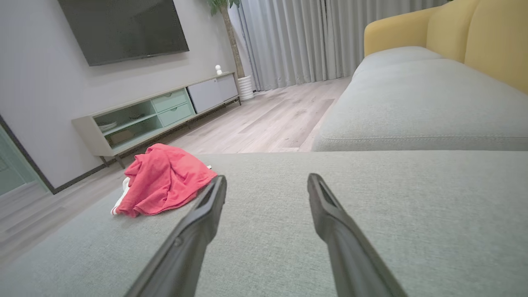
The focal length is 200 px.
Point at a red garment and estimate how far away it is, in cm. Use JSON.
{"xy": [167, 173], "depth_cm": 40.5}
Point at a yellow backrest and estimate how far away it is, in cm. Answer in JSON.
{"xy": [450, 21], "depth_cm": 122.2}
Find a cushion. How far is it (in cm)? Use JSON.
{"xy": [426, 104], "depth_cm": 53.0}
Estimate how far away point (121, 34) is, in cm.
186.6
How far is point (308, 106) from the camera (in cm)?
213.9
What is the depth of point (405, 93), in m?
0.631
